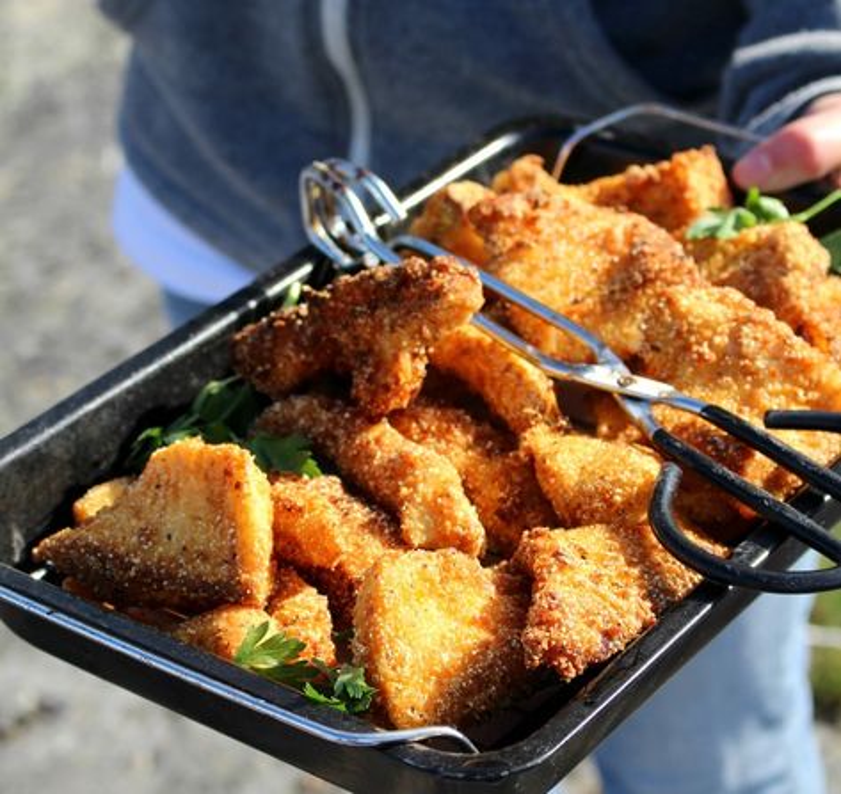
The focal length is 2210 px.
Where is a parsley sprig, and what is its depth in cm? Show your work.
Position in the image: (228, 427)
Edge pixels: (146, 428), (308, 441)
Size in pixels = √((308 − 146)² + (441 − 428)²) = 163 px
True size ≈ 6.3 cm
Depth = focal length × true size / size in pixels = 2210 × 6.3 / 163 = 85.4 cm
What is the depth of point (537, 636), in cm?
71.4
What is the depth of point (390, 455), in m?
0.804
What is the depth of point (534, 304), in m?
0.838
